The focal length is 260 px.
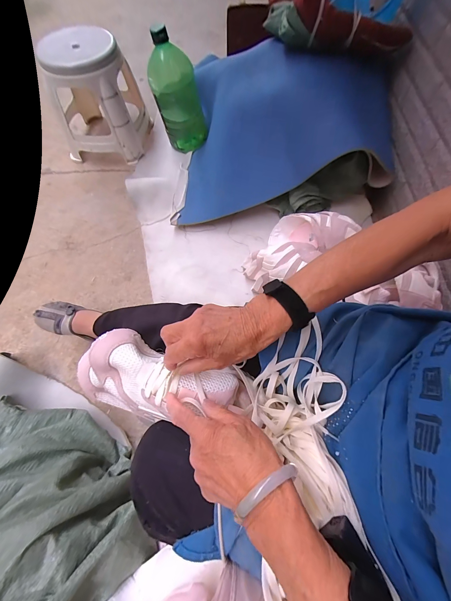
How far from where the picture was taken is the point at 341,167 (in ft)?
2.420

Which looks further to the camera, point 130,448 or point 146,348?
point 130,448

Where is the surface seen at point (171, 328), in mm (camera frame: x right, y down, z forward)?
(-61, 32, 294)

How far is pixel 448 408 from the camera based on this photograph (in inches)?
8.14

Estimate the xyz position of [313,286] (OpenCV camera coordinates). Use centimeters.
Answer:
(9.1, -1.5, 26.5)

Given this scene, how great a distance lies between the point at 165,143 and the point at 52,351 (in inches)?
36.08

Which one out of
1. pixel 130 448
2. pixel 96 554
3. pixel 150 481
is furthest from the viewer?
pixel 130 448

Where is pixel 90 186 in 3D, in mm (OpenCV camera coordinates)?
(-530, -448, 1013)

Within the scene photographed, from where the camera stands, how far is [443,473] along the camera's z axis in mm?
191

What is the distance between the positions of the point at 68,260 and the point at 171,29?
1713 mm

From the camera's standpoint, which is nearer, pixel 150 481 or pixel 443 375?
pixel 443 375

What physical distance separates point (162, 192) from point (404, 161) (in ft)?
2.582

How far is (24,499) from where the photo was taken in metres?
0.389

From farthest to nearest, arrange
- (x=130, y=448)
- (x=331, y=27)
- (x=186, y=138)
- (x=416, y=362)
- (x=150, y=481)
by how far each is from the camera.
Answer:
(x=186, y=138), (x=331, y=27), (x=130, y=448), (x=150, y=481), (x=416, y=362)

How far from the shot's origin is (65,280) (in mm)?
836

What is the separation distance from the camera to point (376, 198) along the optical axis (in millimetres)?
858

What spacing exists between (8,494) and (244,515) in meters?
0.444

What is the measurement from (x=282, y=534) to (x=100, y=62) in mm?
1230

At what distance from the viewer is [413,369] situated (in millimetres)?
251

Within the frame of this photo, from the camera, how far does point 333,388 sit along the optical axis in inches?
12.25

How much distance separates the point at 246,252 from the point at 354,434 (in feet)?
2.127

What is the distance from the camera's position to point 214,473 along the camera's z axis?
231 millimetres

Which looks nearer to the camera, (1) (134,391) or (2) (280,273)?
(1) (134,391)
